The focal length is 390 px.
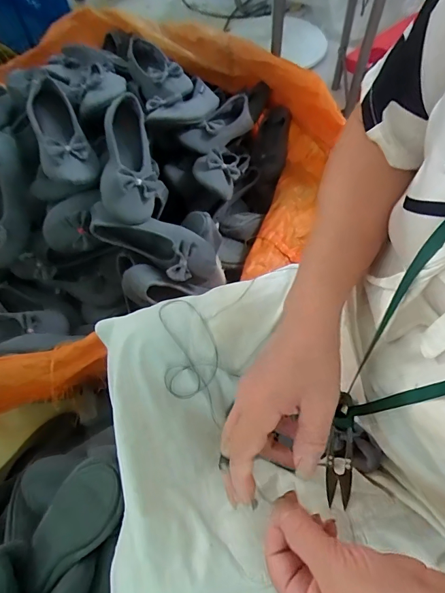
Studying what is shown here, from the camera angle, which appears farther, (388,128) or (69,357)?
(69,357)

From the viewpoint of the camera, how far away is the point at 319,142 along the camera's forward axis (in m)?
0.950

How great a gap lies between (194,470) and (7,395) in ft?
1.253

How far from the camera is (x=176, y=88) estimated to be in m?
0.823

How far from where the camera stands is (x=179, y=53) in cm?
114.4

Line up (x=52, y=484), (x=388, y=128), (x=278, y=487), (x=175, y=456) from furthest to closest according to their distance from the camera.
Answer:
(x=52, y=484), (x=175, y=456), (x=278, y=487), (x=388, y=128)

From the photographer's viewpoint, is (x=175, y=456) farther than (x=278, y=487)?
Yes

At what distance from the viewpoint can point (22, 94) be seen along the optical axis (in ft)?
2.807

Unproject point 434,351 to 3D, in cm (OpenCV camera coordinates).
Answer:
(13.8, 3.6, 25.4)

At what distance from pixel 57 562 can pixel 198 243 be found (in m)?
0.509

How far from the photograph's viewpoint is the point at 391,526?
34.3 centimetres

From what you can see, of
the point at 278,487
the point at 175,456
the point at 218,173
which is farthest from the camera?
the point at 218,173

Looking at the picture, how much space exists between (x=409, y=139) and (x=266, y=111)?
827 millimetres

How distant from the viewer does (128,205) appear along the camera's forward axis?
0.666 meters

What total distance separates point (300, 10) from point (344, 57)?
1.558 feet

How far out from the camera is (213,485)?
39.6 centimetres

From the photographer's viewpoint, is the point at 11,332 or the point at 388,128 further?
the point at 11,332

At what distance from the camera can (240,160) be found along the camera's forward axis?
2.950ft

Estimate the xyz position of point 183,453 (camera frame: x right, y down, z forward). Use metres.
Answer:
(-0.042, 0.171, 0.424)

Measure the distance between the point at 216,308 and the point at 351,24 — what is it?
1153mm

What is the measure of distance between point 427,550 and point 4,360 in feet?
2.093

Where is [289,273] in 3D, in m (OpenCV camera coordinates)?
(0.085, -0.029, 0.494)

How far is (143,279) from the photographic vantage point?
26.40 inches
